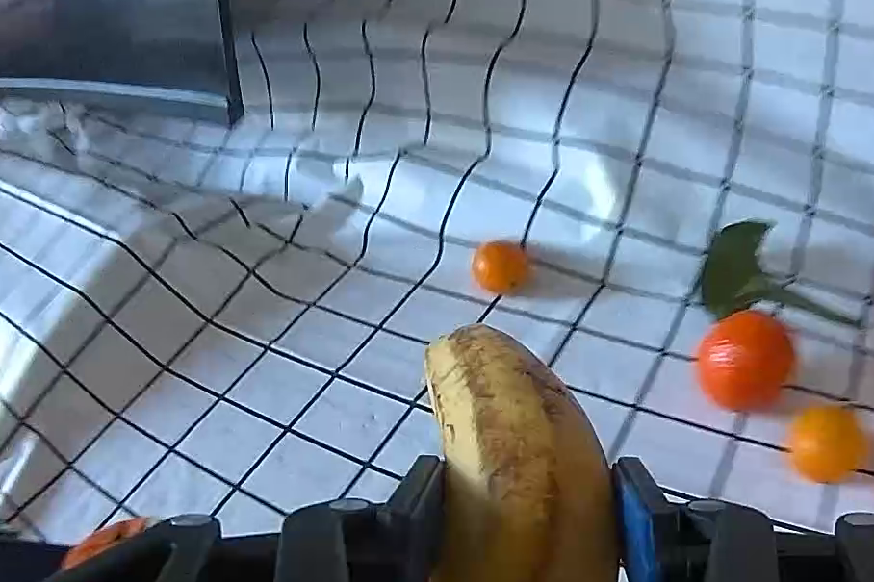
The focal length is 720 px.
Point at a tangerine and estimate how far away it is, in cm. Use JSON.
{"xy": [748, 350], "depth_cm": 29.5}
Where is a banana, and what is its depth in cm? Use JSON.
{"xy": [524, 580], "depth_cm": 10.4}
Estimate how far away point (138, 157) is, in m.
0.521
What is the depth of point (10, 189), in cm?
44.9
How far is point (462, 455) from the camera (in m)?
0.126
